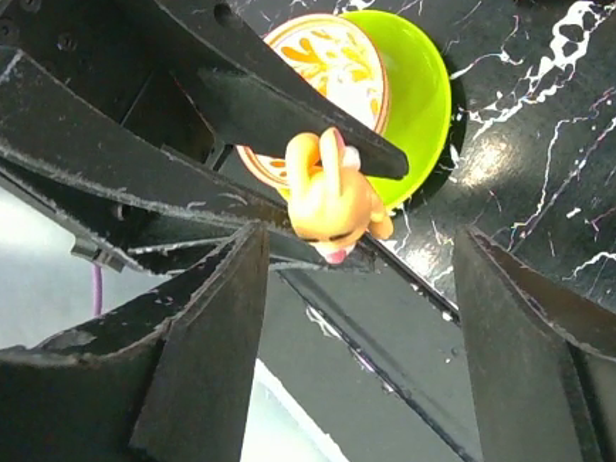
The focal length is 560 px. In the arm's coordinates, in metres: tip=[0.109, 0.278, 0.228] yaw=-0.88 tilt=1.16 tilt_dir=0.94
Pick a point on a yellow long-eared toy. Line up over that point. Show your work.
Yellow long-eared toy: at (334, 203)
Where the gripper would land: (359, 238)
Error right in the picture ~ -0.004 m
Error up in the picture ~ 0.009 m
Picture right, in the arm's axes = (cos(yaw), sin(yaw)) = (cos(-0.88), sin(-0.88)) = (0.637, -0.771)
Picture up, in the arm's axes = (-sin(yaw), cos(yaw)) = (0.771, 0.637)
Move = error right * picture right + error up * picture up = -0.004 * (0.637, -0.771) + 0.009 * (0.771, 0.637) = (0.004, 0.009) m
Target = tip + move = (0.109, 0.278) + (0.004, 0.009) = (0.113, 0.287) m
Distance to move = sqrt(0.004**2 + 0.009**2) = 0.010 m
Lined up to begin with (within 0.02 m)? 0.010 < 0.02, so yes
